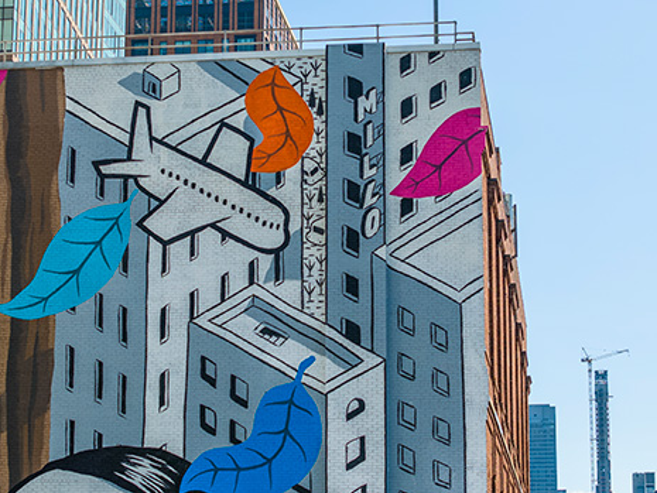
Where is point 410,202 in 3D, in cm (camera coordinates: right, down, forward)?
(204, -109, 3325)

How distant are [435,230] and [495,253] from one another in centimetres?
749

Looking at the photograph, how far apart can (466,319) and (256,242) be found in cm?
556

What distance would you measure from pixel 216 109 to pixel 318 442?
29.1 feet

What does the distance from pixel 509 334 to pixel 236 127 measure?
66.3 feet

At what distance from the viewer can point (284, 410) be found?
3247cm

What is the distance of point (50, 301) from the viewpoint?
33613mm

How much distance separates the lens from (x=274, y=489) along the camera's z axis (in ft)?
105

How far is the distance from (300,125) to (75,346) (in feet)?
26.0

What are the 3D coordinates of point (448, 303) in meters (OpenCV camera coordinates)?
(2.94, 1.38, 32.76)

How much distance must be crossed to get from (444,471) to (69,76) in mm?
13962

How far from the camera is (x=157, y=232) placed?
33756mm

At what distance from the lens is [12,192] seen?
34.4 metres

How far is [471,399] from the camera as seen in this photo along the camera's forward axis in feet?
106

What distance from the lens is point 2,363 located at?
33539 millimetres

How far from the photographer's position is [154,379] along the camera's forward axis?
108 feet

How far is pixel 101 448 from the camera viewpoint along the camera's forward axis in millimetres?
32807

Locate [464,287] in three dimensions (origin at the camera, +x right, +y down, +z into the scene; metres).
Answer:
(3.33, 1.00, 32.82)
